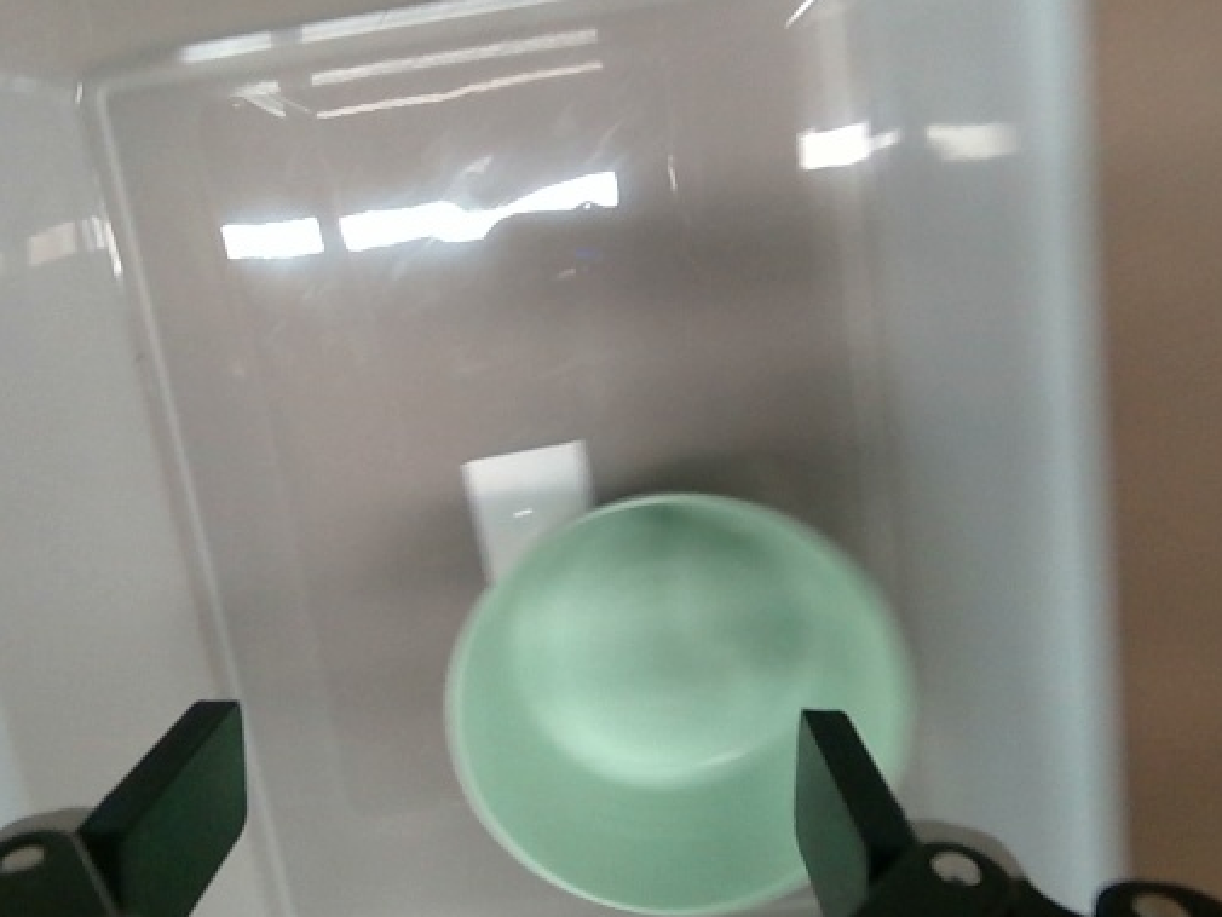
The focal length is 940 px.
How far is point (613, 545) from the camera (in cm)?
28.6
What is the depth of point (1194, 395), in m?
0.27
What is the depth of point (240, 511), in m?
0.29
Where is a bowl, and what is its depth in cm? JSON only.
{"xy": [678, 700], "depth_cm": 29.3}
